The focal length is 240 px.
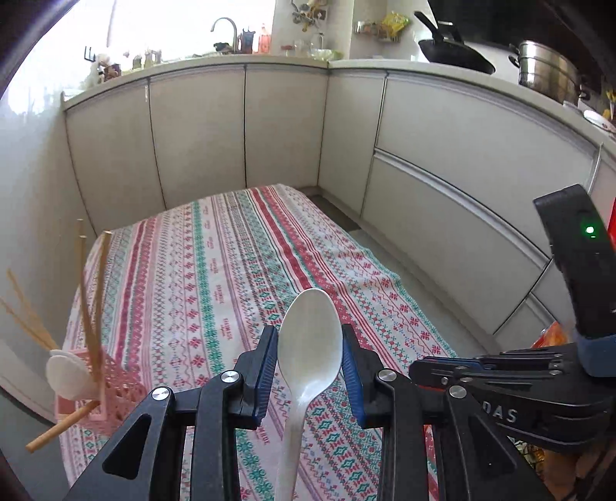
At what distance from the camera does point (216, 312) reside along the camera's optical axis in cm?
33.0

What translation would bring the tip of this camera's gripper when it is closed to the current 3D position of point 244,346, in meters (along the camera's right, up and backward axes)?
(-0.084, -0.062, -0.158)

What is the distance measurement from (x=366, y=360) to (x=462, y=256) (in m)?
0.710

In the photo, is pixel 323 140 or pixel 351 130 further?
pixel 323 140

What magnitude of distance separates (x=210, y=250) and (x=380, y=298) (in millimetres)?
323

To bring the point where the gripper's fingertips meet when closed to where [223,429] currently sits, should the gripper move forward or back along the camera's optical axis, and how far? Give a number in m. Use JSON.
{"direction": "back", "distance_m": 0.079}

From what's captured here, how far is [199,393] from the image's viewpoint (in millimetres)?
69

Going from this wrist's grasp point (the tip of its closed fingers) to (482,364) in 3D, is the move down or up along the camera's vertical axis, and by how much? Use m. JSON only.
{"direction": "down", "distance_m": 0.030}

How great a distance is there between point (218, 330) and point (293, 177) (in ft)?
3.390

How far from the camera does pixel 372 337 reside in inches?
12.40

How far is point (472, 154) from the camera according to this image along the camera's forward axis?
1.592 ft

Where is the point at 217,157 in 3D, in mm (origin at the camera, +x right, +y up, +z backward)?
(-405, 499, -904)

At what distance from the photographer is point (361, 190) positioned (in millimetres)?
971

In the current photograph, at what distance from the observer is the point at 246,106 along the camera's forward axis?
809 millimetres

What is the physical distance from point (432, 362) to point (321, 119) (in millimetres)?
1183

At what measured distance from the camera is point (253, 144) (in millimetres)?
948

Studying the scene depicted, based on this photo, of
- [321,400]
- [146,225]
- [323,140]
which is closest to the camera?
[321,400]

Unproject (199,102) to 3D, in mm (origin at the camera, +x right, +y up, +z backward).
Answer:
(-443, 677, -701)

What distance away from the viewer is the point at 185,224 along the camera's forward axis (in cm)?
48.8

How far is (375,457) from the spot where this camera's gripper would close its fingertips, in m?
0.197

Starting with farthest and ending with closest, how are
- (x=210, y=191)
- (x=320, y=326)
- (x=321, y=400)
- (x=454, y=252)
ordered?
(x=210, y=191) → (x=454, y=252) → (x=321, y=400) → (x=320, y=326)

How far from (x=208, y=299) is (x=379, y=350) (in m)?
0.264

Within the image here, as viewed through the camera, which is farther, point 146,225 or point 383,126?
point 383,126

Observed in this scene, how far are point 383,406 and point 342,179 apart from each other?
1114mm

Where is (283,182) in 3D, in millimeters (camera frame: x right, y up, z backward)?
(-131, 457, -1159)

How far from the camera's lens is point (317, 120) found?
100.1 cm

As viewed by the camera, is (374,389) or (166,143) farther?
(166,143)
